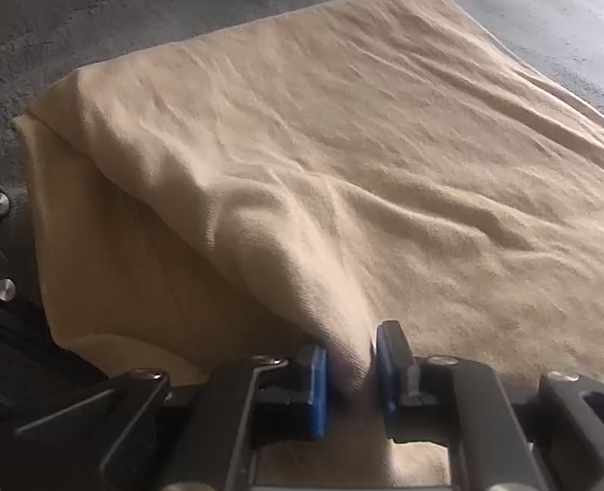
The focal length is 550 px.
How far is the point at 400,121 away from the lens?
24.8cm

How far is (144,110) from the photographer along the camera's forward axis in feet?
0.626

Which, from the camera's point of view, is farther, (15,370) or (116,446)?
(15,370)

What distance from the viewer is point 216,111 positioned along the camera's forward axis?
0.222 meters

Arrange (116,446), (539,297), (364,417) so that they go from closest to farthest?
(116,446) < (364,417) < (539,297)

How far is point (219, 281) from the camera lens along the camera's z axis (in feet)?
0.555

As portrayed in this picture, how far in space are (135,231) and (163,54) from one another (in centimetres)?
10.3

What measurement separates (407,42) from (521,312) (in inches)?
6.91

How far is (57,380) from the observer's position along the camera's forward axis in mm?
177

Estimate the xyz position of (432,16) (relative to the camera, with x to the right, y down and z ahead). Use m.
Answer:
(0.081, -0.144, 0.319)

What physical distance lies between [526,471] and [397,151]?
0.184 metres

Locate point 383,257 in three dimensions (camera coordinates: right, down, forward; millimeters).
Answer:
(29, 4, 194)

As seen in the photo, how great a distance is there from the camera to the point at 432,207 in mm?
212

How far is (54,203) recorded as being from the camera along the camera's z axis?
0.178 m

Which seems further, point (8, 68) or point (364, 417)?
point (8, 68)

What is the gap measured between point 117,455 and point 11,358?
147mm

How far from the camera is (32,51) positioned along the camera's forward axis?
1.081ft

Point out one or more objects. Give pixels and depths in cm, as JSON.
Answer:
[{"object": "beige garment", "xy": [340, 138], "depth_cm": 23.2}]
